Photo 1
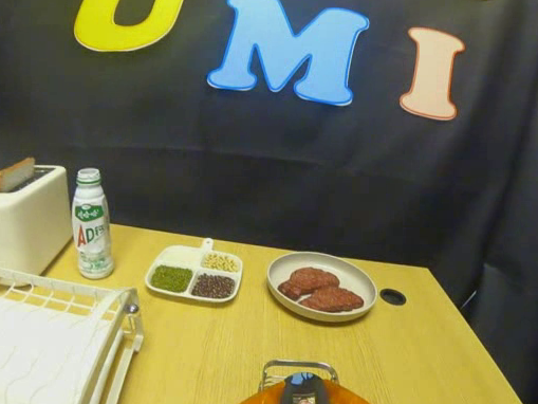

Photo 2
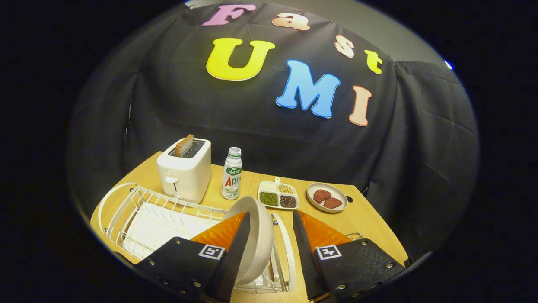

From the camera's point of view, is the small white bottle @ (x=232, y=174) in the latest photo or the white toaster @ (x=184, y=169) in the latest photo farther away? The small white bottle
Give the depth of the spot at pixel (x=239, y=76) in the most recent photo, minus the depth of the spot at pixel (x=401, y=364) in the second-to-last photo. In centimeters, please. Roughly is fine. 18 centimeters
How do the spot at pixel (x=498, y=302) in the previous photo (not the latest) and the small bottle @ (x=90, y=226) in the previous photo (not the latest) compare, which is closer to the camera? The small bottle @ (x=90, y=226) in the previous photo (not the latest)
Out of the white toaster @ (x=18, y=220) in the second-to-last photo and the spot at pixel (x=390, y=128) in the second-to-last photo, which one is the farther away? The spot at pixel (x=390, y=128) in the second-to-last photo
